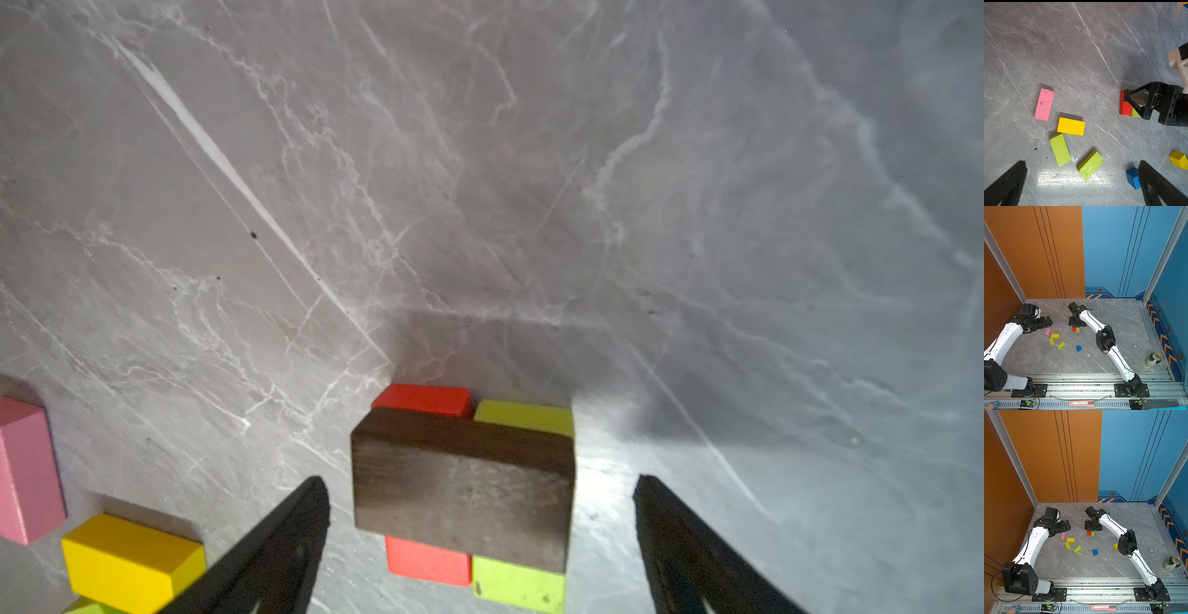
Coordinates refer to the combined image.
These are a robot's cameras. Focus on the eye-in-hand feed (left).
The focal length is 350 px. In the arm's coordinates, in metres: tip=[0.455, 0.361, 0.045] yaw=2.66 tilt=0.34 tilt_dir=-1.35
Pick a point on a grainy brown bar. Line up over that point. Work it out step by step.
Grainy brown bar: at (462, 495)
Spot straight below the gripper: (477, 494)
Gap right in the picture ≈ -0.003 m
Gap up in the picture ≈ 0.004 m
Picture right, in the arm's axes = (cos(yaw), sin(yaw)) = (cos(2.66), sin(2.66)) = (-0.886, 0.463)
Picture up, in the arm's axes = (-sin(yaw), cos(yaw)) = (-0.463, -0.886)
Move = gap right × picture right + gap up × picture up = -0.003 × (-0.886, 0.463) + 0.004 × (-0.463, -0.886) = (0.001, -0.005) m
Target = tip + move = (0.455, 0.361) + (0.001, -0.005) = (0.456, 0.356) m
Length of the move = √(0.001² + (-0.005)²) = 0.005 m
Already lined up (within 0.02 m)? 0.005 < 0.02, so yes
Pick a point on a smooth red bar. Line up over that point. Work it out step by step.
Smooth red bar: at (423, 400)
Spot straight below the gripper: (477, 494)
Gap right in the picture ≈ -0.020 m
Gap up in the picture ≈ 0.018 m
Picture right, in the arm's axes = (cos(yaw), sin(yaw)) = (cos(2.66), sin(2.66)) = (-0.886, 0.463)
Picture up, in the arm's axes = (-sin(yaw), cos(yaw)) = (-0.463, -0.886)
Move = gap right × picture right + gap up × picture up = -0.020 × (-0.886, 0.463) + 0.018 × (-0.463, -0.886) = (0.009, -0.025) m
Target = tip + move = (0.455, 0.361) + (0.009, -0.025) = (0.464, 0.336) m
Length of the move = √(0.009² + (-0.025)²) = 0.027 m
Already lined up (within 0.02 m)? 0.027 ≥ 0.02, so no
